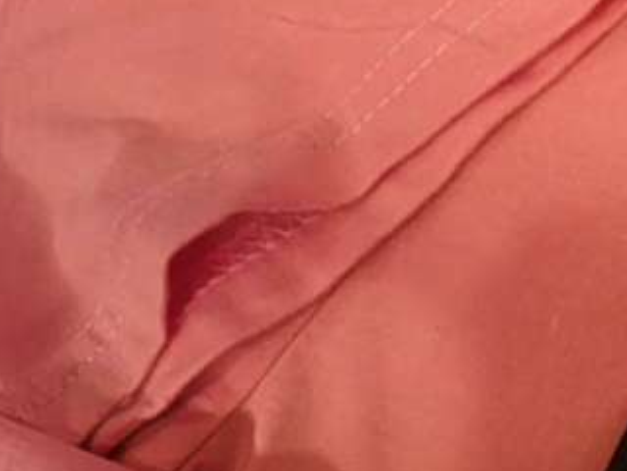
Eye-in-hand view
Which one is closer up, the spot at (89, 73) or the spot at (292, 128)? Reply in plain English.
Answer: That's the spot at (292, 128).
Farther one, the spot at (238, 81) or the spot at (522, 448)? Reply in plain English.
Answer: Farther: the spot at (238, 81)
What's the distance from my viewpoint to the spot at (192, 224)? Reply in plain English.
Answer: Close to 4.2 inches.
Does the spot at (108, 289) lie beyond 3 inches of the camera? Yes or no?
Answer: yes
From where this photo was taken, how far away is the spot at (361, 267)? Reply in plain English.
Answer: Approximately 4.1 inches.
